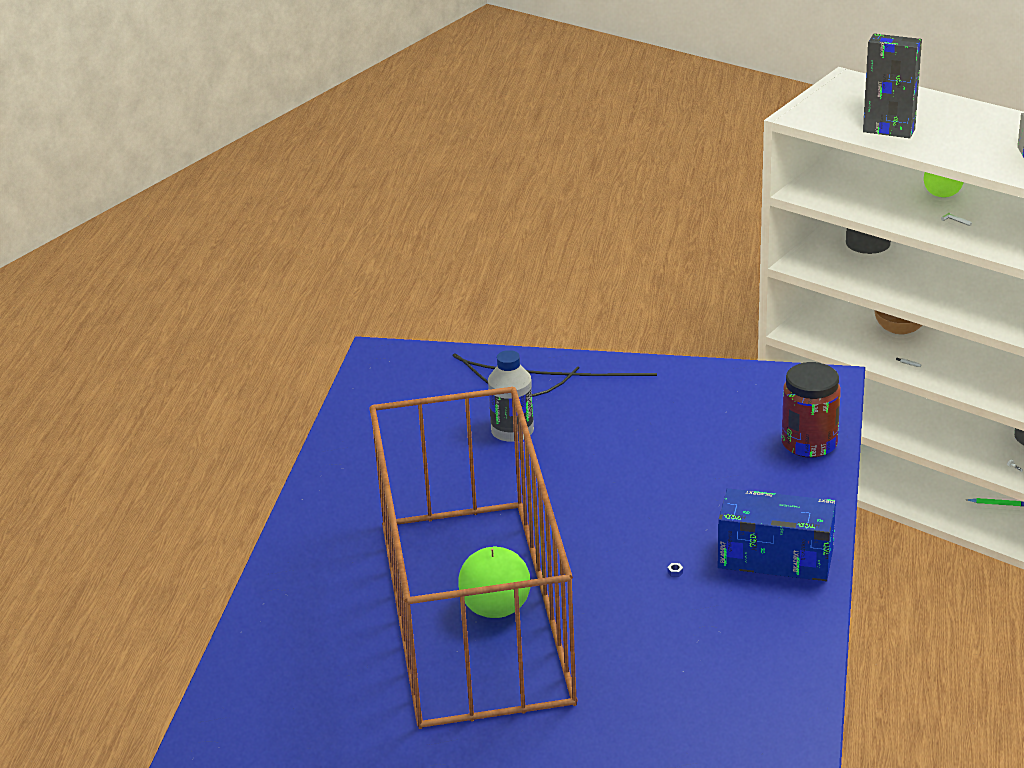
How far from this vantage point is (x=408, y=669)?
213.3 centimetres

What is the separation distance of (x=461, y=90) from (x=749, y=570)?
3.622 metres

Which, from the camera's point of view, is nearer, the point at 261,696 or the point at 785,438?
the point at 261,696

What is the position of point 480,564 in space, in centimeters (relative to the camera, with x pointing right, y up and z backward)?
(-3.6, -20.7, -217.6)

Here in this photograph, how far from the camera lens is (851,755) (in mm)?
3302

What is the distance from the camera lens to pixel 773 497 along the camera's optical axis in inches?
88.82

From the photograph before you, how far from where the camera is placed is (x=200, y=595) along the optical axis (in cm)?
375.5

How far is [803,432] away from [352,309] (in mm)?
2367

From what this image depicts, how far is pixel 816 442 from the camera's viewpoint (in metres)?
2.424

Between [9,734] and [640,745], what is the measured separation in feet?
5.867

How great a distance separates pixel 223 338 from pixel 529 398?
7.212 feet

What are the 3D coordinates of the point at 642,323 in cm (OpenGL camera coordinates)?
(31.1, 14.4, -452.5)

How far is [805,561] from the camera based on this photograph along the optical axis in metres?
2.228

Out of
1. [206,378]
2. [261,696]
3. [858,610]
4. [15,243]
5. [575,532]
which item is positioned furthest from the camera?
[15,243]

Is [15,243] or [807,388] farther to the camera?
[15,243]

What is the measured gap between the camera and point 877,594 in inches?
143.96

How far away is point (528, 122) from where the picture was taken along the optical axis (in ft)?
17.956
